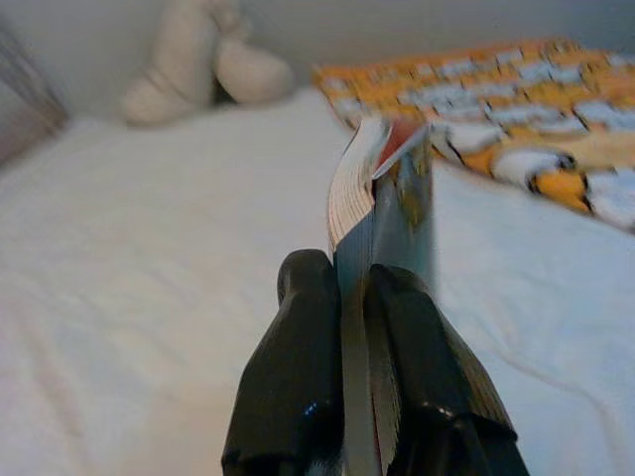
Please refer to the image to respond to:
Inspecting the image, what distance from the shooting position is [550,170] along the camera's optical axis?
19.53 inches

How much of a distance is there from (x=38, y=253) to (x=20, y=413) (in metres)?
0.292

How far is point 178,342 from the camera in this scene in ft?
1.223

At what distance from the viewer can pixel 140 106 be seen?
0.999 meters

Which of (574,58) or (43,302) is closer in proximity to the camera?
(43,302)

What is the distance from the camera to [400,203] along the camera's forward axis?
12.8 centimetres

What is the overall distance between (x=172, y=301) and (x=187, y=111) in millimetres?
748

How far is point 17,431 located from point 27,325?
139mm

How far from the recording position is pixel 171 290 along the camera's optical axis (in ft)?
1.452

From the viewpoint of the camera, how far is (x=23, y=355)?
0.375m

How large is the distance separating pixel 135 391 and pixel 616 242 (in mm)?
479

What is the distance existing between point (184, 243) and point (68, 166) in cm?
51.4

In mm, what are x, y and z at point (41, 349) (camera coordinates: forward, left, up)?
(380, 264, -107)

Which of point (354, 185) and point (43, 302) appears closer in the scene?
point (354, 185)

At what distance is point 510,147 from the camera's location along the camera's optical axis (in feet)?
1.761

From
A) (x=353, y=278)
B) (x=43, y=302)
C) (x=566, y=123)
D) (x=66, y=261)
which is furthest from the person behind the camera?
(x=566, y=123)

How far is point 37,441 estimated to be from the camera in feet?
0.977

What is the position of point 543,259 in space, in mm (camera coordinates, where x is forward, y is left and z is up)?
(403, -227, -23)

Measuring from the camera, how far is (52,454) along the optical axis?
28.9 cm

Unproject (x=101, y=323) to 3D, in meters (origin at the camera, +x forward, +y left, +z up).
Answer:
(0.405, 0.221, -0.088)

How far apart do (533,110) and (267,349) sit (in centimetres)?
82.3

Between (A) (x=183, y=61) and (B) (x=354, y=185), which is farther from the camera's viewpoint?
(A) (x=183, y=61)

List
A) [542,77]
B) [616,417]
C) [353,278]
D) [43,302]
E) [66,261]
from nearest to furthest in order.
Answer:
[353,278], [616,417], [43,302], [66,261], [542,77]
